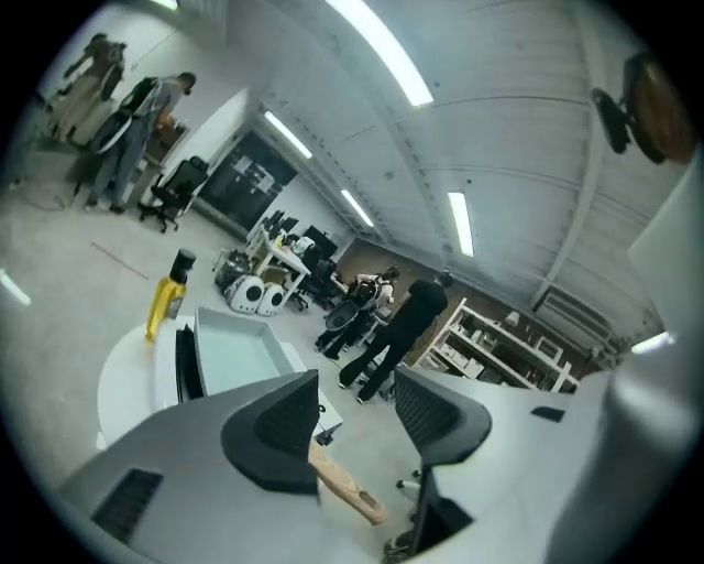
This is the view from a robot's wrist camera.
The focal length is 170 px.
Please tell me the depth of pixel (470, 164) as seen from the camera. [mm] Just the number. 1403
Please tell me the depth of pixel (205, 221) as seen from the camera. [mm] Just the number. 2786
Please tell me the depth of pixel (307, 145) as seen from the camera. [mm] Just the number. 2702
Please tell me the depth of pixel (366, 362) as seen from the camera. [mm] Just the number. 1778
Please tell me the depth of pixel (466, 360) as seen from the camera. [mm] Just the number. 2143
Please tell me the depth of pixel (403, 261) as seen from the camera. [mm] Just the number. 4282
